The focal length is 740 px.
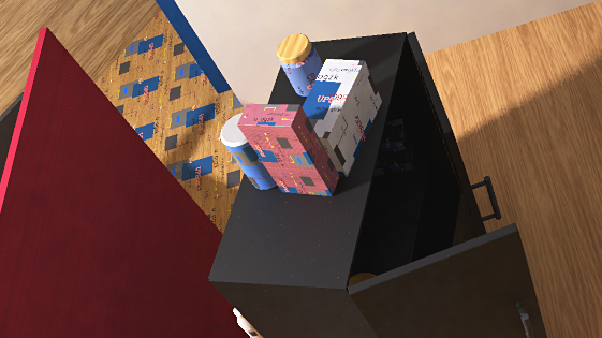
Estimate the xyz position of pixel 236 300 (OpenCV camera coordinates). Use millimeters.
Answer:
(-102, 210, 1166)

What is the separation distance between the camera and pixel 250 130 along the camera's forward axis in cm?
105.5

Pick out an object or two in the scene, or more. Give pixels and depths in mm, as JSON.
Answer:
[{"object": "jar", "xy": [299, 62], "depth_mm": 1225}, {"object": "box", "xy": [342, 109], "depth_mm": 1108}]

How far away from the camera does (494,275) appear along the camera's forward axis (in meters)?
1.056

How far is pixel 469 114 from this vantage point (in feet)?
5.811

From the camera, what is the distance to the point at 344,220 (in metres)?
1.100

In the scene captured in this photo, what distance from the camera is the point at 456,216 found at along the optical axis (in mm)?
1605

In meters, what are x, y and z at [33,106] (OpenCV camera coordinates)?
(-0.611, -0.142, 1.695)

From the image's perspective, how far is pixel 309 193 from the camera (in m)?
1.153

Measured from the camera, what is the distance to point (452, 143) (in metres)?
1.149

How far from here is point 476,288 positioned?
1073mm
